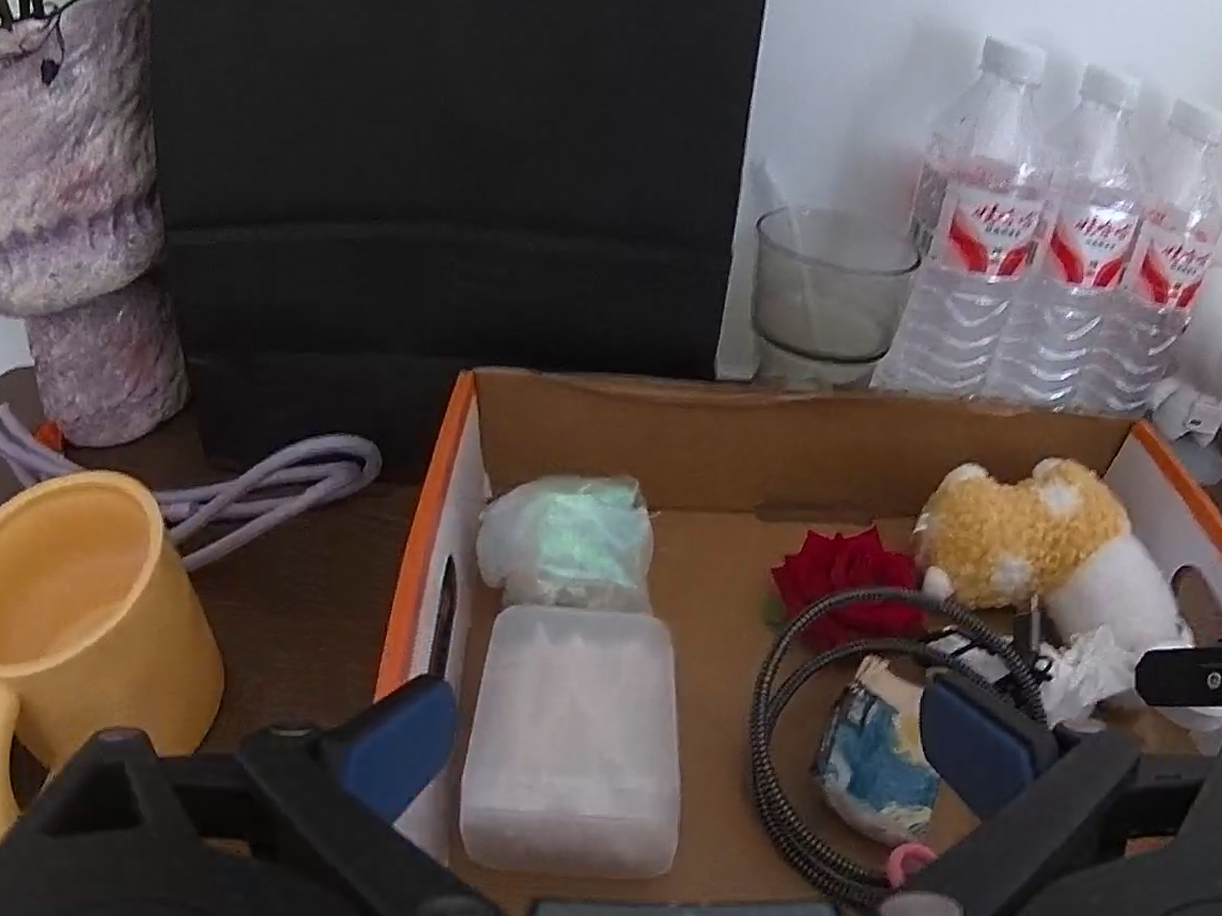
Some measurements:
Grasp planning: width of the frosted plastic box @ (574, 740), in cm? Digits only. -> 6.4
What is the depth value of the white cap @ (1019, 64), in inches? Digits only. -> 13.1
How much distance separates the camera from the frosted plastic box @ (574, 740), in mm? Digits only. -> 232
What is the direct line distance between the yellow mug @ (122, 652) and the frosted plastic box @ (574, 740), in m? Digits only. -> 0.148
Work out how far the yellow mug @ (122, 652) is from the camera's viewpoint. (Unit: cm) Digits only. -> 20.1
